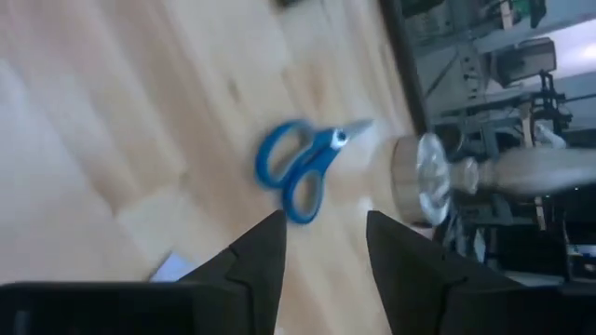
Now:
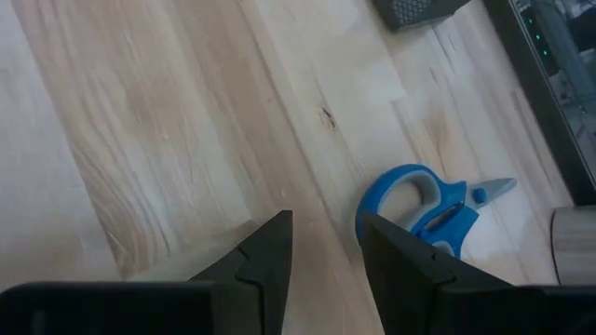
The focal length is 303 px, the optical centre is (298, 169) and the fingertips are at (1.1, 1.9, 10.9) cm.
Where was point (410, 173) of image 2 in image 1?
[292, 129]
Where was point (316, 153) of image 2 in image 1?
[226, 120]
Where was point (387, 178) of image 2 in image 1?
[276, 134]
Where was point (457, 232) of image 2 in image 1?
[324, 162]
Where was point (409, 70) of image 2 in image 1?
[296, 34]
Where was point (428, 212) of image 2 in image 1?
[304, 152]
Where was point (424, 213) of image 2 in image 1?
[301, 153]
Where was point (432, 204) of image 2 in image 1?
[308, 145]
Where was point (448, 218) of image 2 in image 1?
[318, 153]
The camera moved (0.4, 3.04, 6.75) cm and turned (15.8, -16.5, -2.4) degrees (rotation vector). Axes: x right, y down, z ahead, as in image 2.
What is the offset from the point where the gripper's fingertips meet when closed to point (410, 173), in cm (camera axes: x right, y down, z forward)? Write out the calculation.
In image 1: (292, 129)
Lens distortion: small
With the camera's turn undone = (292, 129) rotated by (-15.8, 16.5, 2.4) degrees = (382, 215)
Disparity in y = 215 − 173 = 42 px
Pixels from centre = 215 − 169 = 46 px
Depth = (focal length × move down − pixels from centre × move ahead) ÷ disparity = (303 × 3.04 − 46 × 6.75) ÷ 42 = (921.12 − 310.5) ÷ 42 = 610.62 ÷ 42 = 14.5 cm
Right of the camera = (x − centre x) × depth ÷ focal length = (410 − 298) × 14.5 ÷ 303 = 5.4 cm
Down from the camera = (y − centre y) × depth ÷ focal length = (173 − 169) × 14.5 ÷ 303 = 0.2 cm
Offset = (right, down, depth) − fingertips = (5.4, 0.2, 14.5) − (1.1, 1.9, 10.9) = (4.3, -1.7, 3.6) cm
Between the fingers? no
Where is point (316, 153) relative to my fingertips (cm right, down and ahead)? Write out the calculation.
In image 1: (226, 120)
Lens distortion: small
With the camera's turn undone = (226, 120) rotated by (-15.8, 16.5, 2.4) degrees = (316, 204)
Disparity in y = 204 − 153 = 51 px
Pixels from centre = 204 − 169 = 35 px
Depth = (focal length × move down − pixels from centre × move ahead) ÷ disparity = (303 × 3.04 − 35 × 6.75) ÷ 51 = (921.12 − 236.25) ÷ 51 = 684.87 ÷ 51 = 13.4 cm
Right of the camera = (x − centre x) × depth ÷ focal length = (316 − 298) × 13.4 ÷ 303 = 0.8 cm
Down from the camera = (y − centre y) × depth ÷ focal length = (153 − 169) × 13.4 ÷ 303 = -0.7 cm
Offset = (right, down, depth) − fingertips = (0.8, -0.7, 13.4) − (1.1, 1.9, 10.9) = (-0.3, -2.6, 2.5) cm
Between the fingers? no
